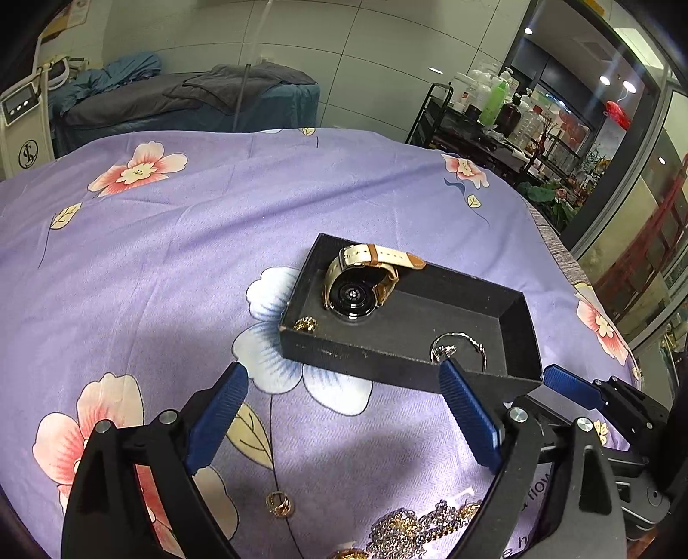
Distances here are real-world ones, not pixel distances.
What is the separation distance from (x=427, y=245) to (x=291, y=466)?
0.26m

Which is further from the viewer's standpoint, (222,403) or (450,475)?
(450,475)

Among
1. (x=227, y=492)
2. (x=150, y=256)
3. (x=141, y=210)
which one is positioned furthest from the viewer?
(x=141, y=210)

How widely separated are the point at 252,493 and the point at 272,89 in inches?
37.61

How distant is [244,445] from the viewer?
0.13m

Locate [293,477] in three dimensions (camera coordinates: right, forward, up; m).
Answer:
(-0.030, 0.127, -0.112)

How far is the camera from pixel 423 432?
15.9cm

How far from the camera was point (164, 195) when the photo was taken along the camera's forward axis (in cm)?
23.6

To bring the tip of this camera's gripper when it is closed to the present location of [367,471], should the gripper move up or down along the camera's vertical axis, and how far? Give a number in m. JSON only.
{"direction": "down", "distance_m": 0.080}

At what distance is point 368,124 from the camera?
117.9 cm

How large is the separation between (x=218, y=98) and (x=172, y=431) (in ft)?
2.88

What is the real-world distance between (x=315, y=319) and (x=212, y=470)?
0.13 m

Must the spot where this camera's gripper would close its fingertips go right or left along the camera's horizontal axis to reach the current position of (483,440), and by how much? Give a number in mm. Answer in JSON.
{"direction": "right", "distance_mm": 46}

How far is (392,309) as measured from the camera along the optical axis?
0.731ft

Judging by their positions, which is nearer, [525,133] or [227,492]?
[227,492]

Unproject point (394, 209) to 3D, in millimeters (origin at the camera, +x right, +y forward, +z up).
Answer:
(65, 318, 101)

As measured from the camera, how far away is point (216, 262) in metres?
0.22

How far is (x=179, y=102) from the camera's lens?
1.869ft

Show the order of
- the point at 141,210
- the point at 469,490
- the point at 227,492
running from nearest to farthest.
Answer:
the point at 227,492
the point at 469,490
the point at 141,210

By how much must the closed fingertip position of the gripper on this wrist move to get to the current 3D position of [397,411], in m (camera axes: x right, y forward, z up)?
(0.038, 0.037, -0.050)

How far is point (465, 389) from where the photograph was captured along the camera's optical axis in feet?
0.28

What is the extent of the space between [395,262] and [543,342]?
0.20 m

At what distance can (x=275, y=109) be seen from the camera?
71.2 cm

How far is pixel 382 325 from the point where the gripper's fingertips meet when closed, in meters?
0.09

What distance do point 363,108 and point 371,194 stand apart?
1.13 meters

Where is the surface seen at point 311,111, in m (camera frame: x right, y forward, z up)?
(-0.137, 0.934, 0.762)

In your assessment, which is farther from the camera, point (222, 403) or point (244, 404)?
point (244, 404)
